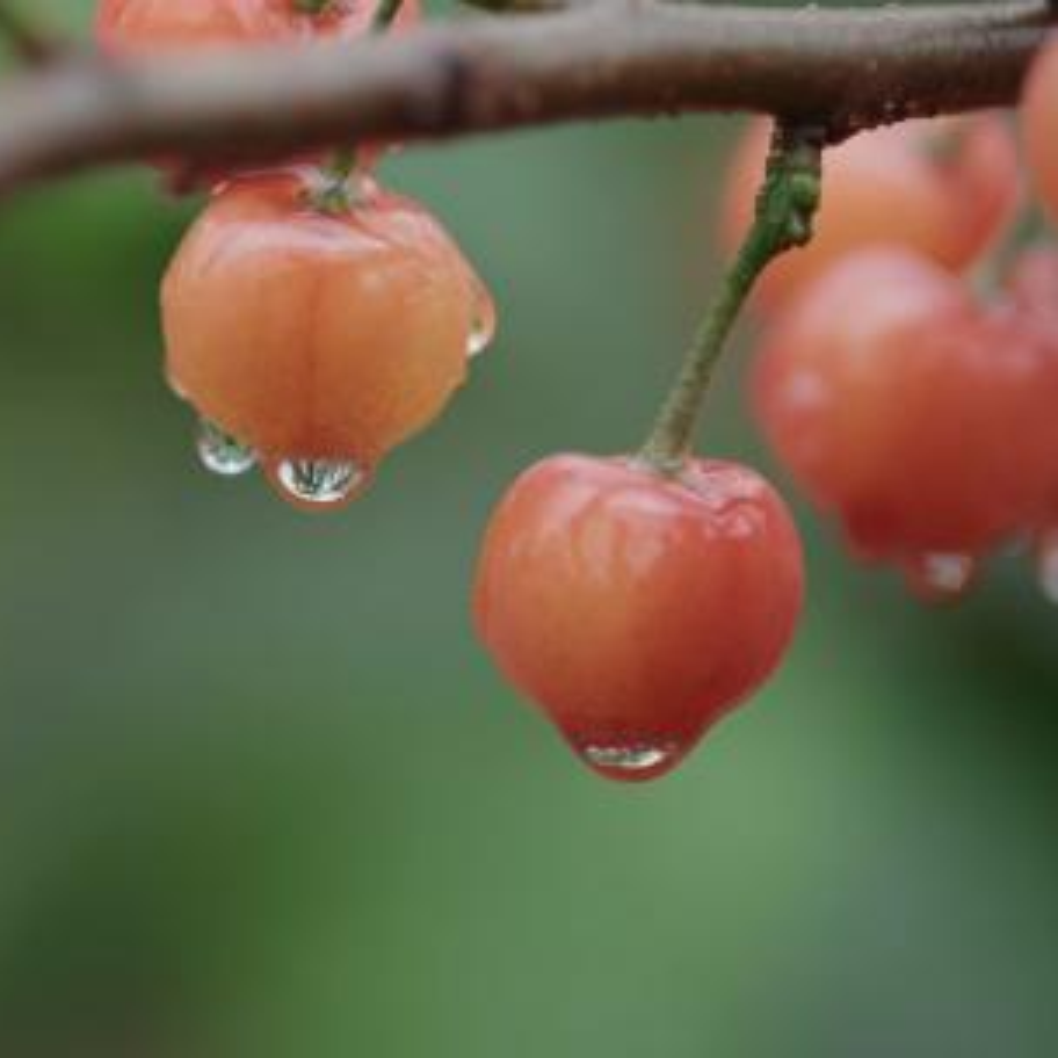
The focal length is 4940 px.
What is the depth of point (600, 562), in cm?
21.7
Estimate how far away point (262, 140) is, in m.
0.177
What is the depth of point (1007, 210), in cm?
25.4
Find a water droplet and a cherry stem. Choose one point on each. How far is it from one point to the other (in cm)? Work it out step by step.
Water droplet: at (631, 760), depth ≈ 22.2 cm
Cherry stem: at (739, 280), depth ≈ 21.8 cm
Gap across the image ≈ 2.2 cm
Depth gap = 22.2 - 21.8 = 0.4 cm
Distance = √(gap across the image² + depth gap²) = √(2.2² + 0.4²) = 2.2 cm
